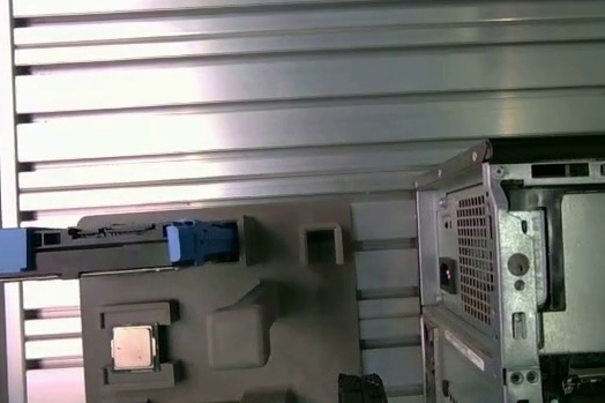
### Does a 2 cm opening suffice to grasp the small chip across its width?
no

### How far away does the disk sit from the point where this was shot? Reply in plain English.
Roughly 21.2 cm from the viewpoint.

